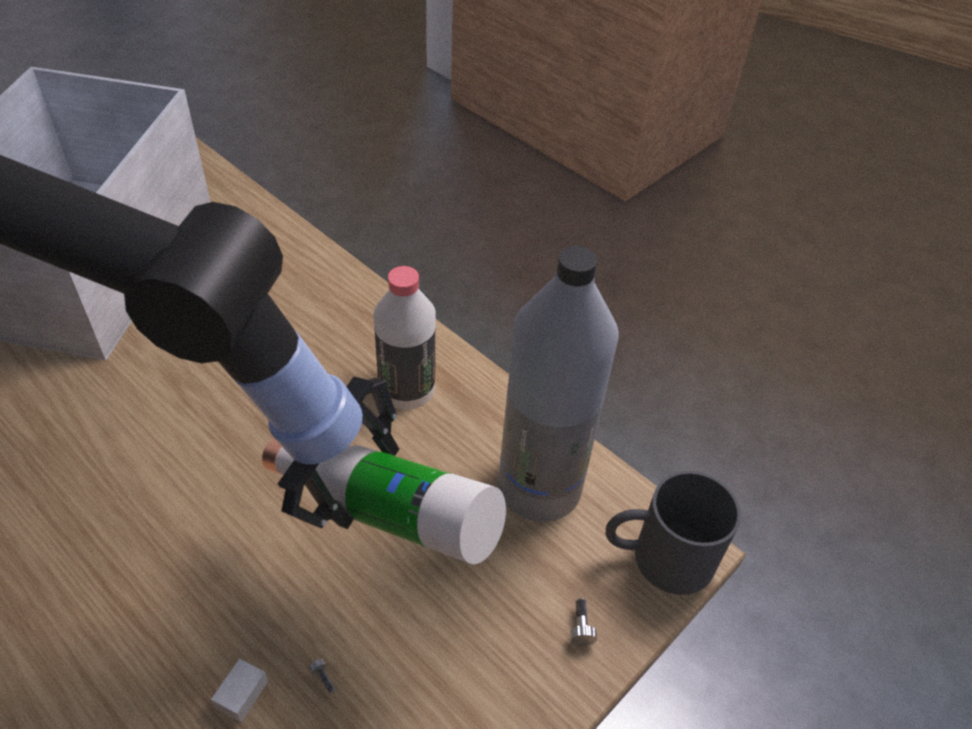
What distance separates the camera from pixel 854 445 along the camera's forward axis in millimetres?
1859

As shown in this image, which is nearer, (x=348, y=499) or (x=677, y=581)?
(x=348, y=499)

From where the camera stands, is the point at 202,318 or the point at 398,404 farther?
the point at 398,404

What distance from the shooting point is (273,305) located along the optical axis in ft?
1.88

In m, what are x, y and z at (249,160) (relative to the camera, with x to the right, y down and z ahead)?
(-0.665, -0.571, 2.431)

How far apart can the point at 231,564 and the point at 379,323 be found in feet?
0.90

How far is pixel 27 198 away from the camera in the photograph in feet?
1.74

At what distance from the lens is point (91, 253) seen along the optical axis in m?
0.53

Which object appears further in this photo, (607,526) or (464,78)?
(464,78)

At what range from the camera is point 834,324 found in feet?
6.91

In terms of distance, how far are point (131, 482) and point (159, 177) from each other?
0.38 metres

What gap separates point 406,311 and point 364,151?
1.74 metres

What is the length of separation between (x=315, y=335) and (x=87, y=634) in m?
0.41

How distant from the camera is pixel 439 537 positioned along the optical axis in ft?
2.11

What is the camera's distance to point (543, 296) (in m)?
0.70

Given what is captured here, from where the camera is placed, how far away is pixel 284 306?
3.466ft

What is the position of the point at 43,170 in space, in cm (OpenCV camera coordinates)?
(-57.5, -25.2, 112.6)
